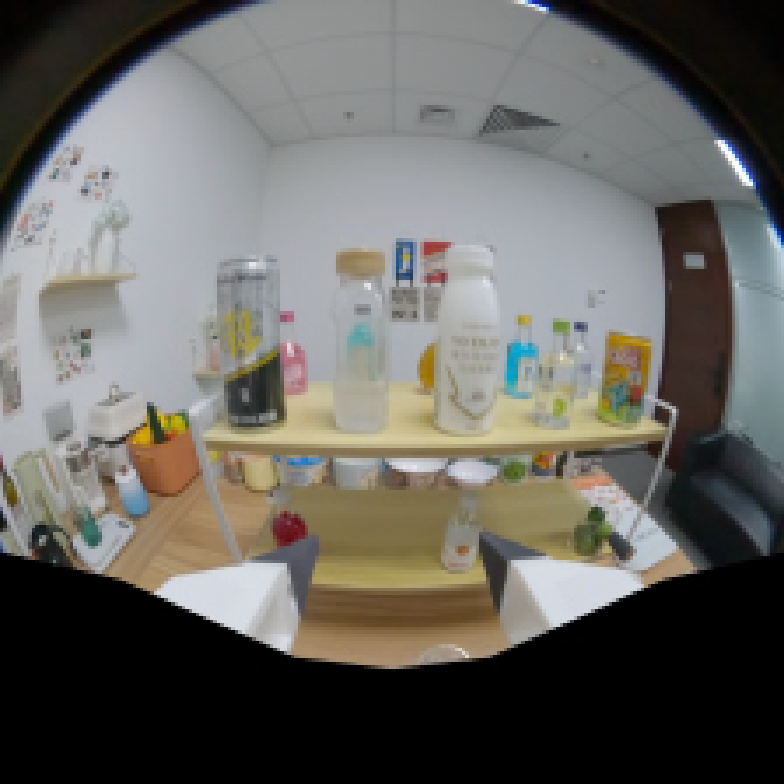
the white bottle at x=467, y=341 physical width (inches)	2.0
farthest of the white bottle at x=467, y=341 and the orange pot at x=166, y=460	orange pot
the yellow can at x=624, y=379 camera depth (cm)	23.3
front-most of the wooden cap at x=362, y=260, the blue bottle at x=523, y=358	wooden cap
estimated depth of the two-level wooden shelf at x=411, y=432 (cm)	25.1
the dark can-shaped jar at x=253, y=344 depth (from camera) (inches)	8.7
